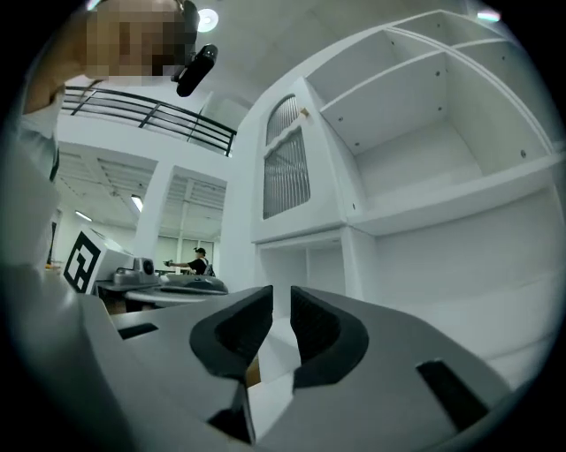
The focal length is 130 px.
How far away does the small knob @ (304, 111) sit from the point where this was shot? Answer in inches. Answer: Approximately 12.0 inches.
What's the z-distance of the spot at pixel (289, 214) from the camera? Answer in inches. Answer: The spot at pixel (289, 214) sits about 11.9 inches away.
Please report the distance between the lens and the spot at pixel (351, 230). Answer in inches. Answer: The camera is 8.4 inches from the spot at pixel (351, 230).
